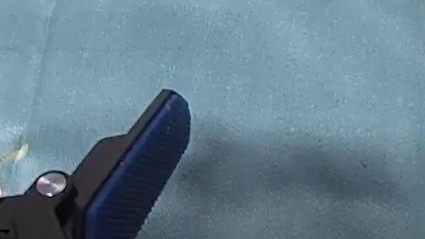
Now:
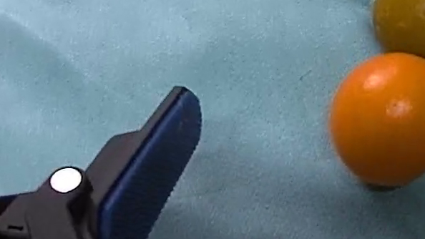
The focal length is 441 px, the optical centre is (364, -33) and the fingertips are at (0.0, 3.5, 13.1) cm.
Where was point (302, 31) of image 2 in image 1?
out of view
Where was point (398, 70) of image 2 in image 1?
out of view
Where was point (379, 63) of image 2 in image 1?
out of view
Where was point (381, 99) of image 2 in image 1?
out of view
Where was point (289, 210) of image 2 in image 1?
[386, 86]
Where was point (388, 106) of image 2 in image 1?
out of view
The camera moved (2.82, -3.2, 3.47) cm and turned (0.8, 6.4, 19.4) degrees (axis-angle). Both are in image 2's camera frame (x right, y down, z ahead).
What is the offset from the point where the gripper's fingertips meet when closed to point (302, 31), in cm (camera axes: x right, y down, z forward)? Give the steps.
In image 1: out of view, so can't triangulate
Depth ≈ 16.0 cm
Right of the camera = (x - centre x) * depth / focal length = (302 - 364) * 16.0 / 441 = -2.2 cm
Down from the camera = (y - centre y) * depth / focal length = (31 - (-33)) * 16.0 / 441 = 2.3 cm
From the fingertips = (right, down, depth) - fingertips = (-2.2, 2.3, 16.0) - (0.0, 3.5, 13.1) = (-2.2, -1.2, 2.9) cm
Between the fingers? no
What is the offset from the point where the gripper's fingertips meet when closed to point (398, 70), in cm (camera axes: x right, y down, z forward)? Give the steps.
In image 1: out of view, so can't triangulate
Depth ≈ 11.8 cm
Right of the camera = (x - centre x) * depth / focal length = (398 - 364) * 11.8 / 441 = 0.9 cm
Down from the camera = (y - centre y) * depth / focal length = (70 - (-33)) * 11.8 / 441 = 2.8 cm
From the fingertips = (right, down, depth) - fingertips = (0.9, 2.8, 11.8) - (0.0, 3.5, 13.1) = (0.9, -0.7, -1.3) cm
Between the fingers? yes
